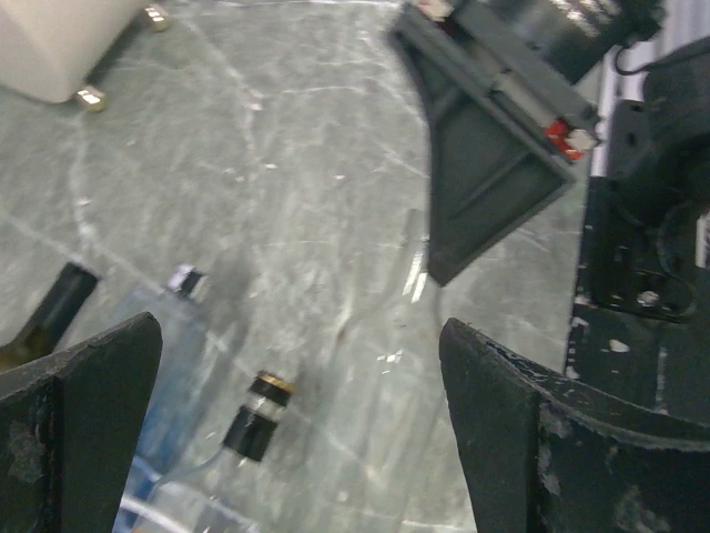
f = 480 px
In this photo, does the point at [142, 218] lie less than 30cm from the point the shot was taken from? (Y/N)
N
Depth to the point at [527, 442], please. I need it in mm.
90mm
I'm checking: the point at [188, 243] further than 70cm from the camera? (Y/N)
N
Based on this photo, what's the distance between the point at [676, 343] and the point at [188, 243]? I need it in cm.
39.8cm
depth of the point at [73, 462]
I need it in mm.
92mm
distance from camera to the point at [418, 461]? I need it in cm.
34.7cm
